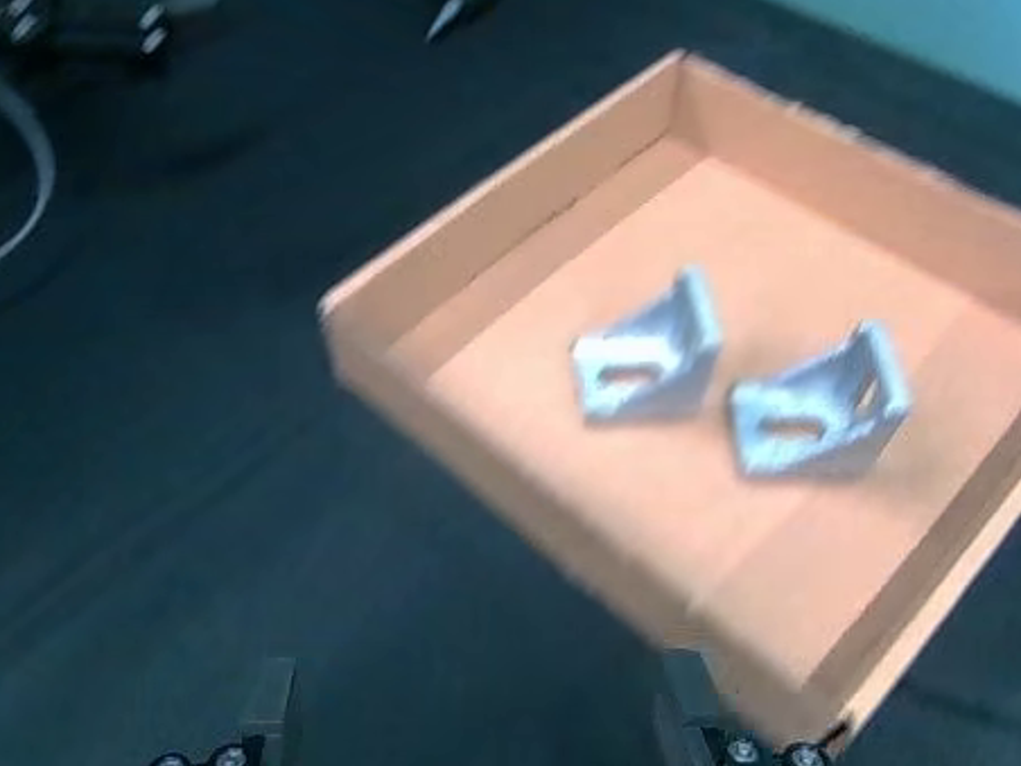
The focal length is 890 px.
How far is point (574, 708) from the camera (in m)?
0.255
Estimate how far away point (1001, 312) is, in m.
0.334
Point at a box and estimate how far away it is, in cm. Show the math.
Position in the image: (809, 588)
Opposite edges: (525, 156), (999, 544)
Span in pixels = √((999 - 525)² + (544 - 156)²) = 613 px
Real span ≈ 20.2 cm
Distance from the camera = focal length · real span / span in pixels = 890 · 20.2 / 613 = 29.3 cm
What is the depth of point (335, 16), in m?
0.482
